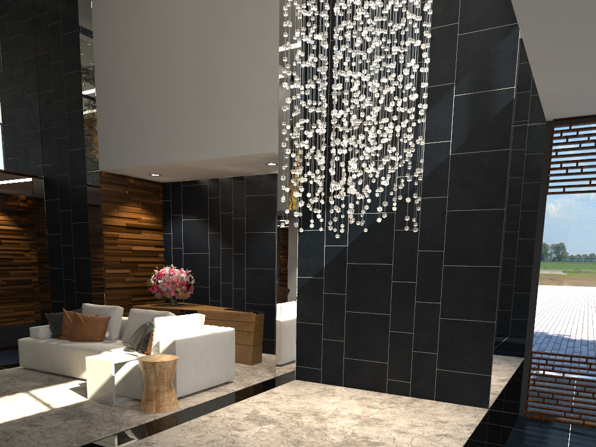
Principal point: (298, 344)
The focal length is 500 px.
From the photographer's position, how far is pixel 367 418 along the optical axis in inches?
191

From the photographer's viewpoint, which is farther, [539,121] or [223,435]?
[539,121]

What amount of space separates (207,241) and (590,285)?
5.78 meters

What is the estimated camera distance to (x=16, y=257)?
11.0m

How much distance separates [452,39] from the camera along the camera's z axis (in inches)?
195

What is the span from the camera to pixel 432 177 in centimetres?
522

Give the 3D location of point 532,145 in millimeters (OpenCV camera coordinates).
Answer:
(2207, -1873, 4727)

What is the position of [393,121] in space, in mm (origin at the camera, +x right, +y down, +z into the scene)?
(1018, -2363, 5338)

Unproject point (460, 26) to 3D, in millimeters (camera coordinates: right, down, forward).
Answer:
(1587, -3099, 4897)

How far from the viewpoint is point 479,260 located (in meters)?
5.10

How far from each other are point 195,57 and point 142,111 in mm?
1110

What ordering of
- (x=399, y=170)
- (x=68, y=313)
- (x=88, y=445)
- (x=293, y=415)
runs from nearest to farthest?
1. (x=88, y=445)
2. (x=293, y=415)
3. (x=399, y=170)
4. (x=68, y=313)

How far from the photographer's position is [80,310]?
265 inches

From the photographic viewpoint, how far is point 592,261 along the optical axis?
4608mm

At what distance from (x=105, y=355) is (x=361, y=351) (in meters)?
2.84

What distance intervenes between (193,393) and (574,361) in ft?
12.8

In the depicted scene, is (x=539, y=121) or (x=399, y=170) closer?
(x=539, y=121)

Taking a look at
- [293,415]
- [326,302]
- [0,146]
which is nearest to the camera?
[293,415]

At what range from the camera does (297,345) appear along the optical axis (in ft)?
20.7

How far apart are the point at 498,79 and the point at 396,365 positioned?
9.90 feet

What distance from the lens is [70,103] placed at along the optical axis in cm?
776

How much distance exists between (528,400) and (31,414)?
4.81 meters

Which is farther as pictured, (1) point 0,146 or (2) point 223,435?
(1) point 0,146
